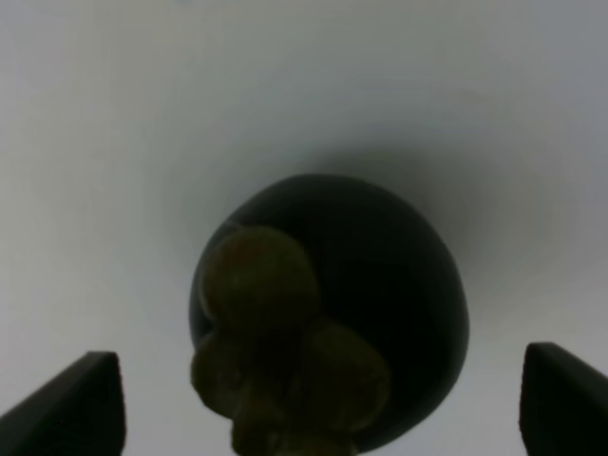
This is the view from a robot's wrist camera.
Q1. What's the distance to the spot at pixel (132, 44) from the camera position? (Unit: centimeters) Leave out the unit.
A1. 15.4

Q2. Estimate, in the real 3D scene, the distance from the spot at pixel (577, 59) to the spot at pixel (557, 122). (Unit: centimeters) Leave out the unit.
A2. 1.7

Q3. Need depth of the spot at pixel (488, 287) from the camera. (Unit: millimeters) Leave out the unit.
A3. 173

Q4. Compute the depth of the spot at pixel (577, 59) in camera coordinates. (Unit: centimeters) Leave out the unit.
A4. 15.2

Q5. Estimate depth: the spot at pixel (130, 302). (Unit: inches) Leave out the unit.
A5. 7.0

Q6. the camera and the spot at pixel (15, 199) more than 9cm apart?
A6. Yes.

